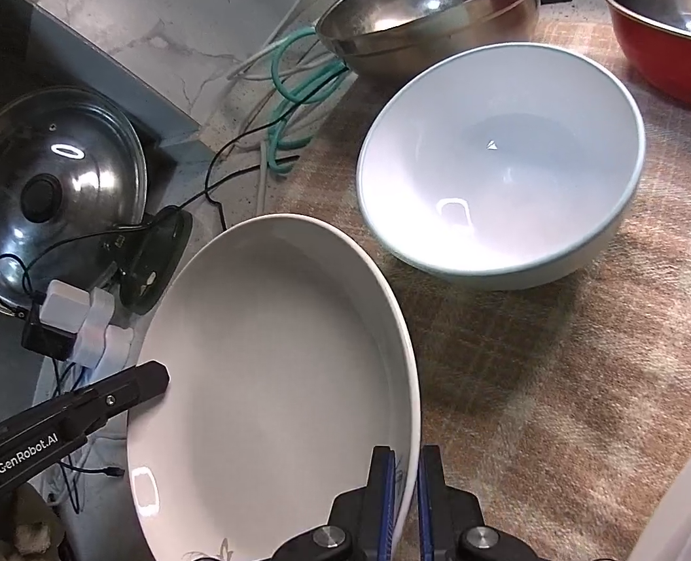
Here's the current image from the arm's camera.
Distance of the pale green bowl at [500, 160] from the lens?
6.5 inches
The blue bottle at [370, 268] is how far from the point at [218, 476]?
I'd need a view that shows the blue bottle, and this one doesn't.
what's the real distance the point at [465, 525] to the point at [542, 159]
5.7 inches
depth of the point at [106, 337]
15.9 inches
